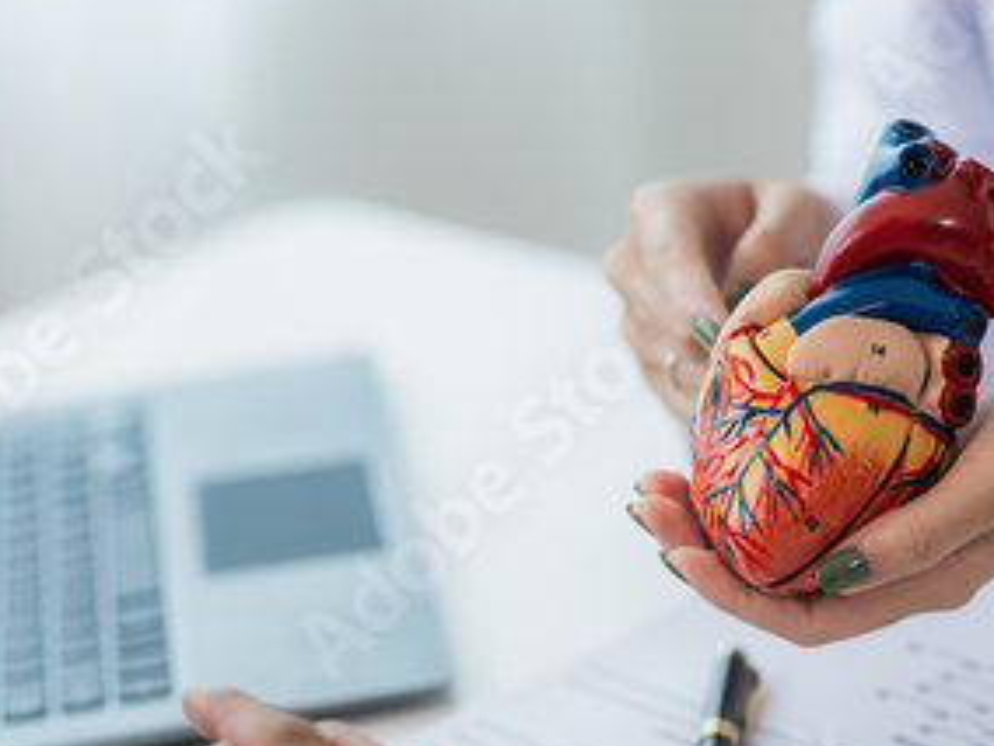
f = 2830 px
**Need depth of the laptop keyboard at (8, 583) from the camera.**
102.0 centimetres

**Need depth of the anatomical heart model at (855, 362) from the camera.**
81.8 centimetres

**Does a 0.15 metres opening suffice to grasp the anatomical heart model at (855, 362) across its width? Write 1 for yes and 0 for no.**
1

